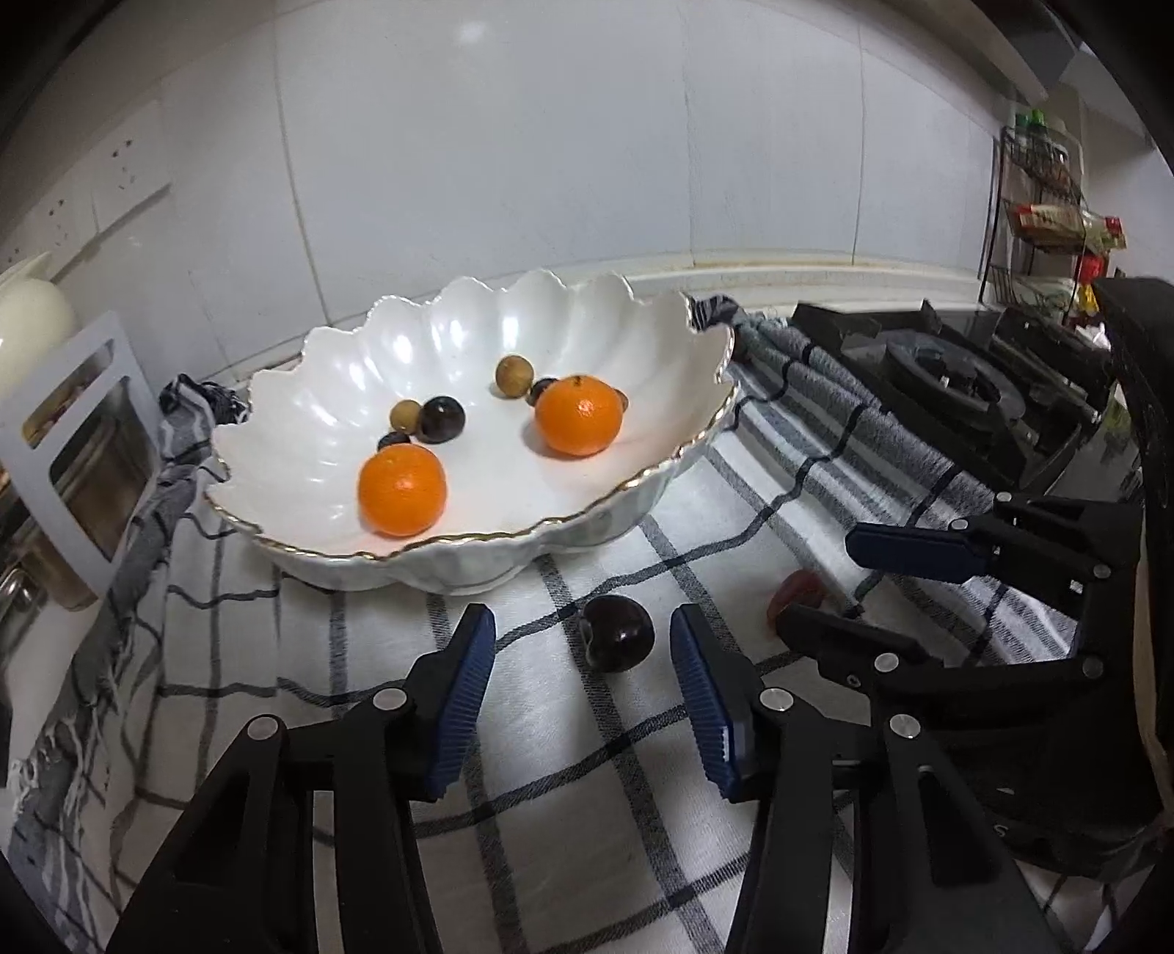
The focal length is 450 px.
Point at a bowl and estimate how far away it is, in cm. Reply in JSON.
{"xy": [309, 382], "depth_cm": 25.6}
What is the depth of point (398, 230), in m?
0.291
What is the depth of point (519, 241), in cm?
33.3
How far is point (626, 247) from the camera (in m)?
0.366
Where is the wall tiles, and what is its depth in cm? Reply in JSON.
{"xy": [478, 184], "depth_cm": 28.8}
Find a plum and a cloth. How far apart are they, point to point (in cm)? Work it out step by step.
Plum: at (617, 633), depth ≈ 15.1 cm
Cloth: at (602, 771), depth ≈ 13.2 cm
Difference across the image ≈ 4.6 cm
Depth difference = 15.1 - 13.2 = 1.9 cm
Distance = √(difference across the image² + depth difference²) = √(4.6² + 1.9²) = 5.0 cm
